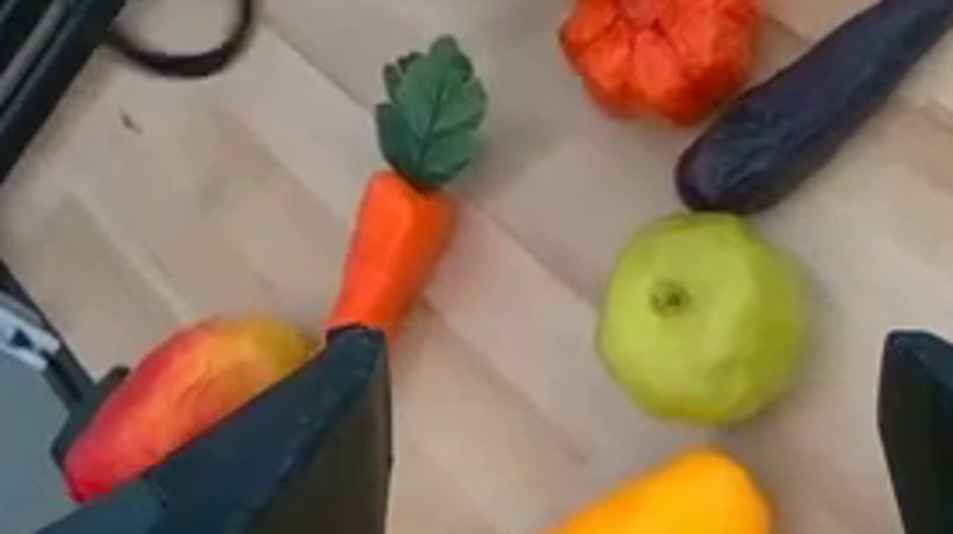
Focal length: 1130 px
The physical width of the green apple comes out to 69 mm.
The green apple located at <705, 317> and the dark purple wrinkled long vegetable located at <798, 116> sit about 89 mm from each other.
